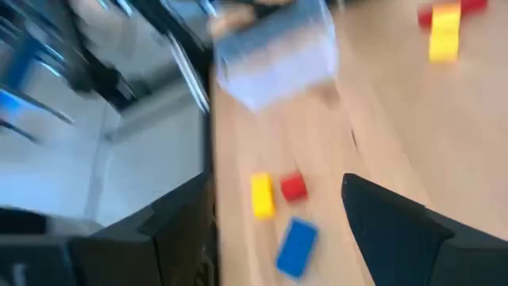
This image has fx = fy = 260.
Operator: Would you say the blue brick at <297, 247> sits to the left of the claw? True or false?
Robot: false
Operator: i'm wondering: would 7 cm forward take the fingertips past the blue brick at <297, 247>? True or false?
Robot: false
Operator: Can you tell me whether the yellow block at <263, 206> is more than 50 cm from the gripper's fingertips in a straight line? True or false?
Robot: false
